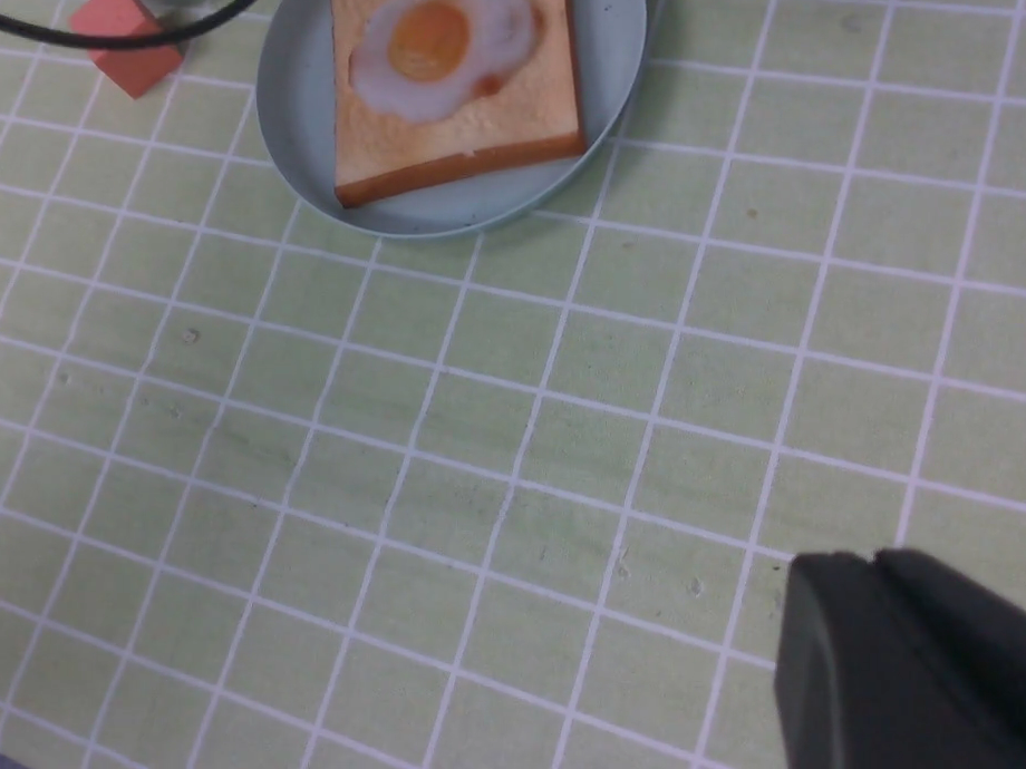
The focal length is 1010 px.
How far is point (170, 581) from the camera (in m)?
0.447
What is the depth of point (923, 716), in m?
0.085
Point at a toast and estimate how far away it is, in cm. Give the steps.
Pixel: (516, 126)
Opposite edges: (336, 91), (576, 67)
Size in pixels = √((576 − 336)² + (91 − 67)²) = 241 px
Physical size ≈ 11.3 cm
Distance from the camera = focal length × physical size ÷ size in pixels = 1010 × 11.3 ÷ 241 = 47.4 cm
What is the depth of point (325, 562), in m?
0.428
